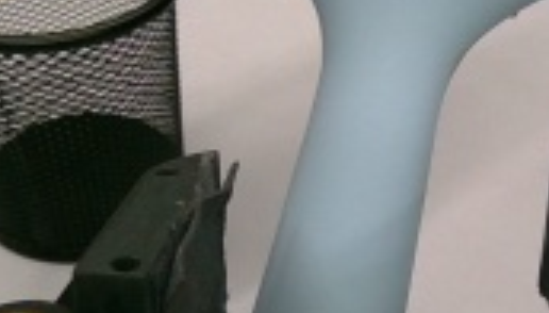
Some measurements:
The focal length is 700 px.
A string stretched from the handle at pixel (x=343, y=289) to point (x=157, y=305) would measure 1.4 in.
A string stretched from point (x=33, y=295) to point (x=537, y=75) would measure 10.9 in.
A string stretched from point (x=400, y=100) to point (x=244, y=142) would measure 8.5 in.
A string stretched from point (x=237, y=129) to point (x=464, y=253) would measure 4.7 in.
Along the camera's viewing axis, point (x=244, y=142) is 12.7 in out.
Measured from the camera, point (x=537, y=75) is 14.8 in away.
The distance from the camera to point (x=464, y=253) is 10.8 in.
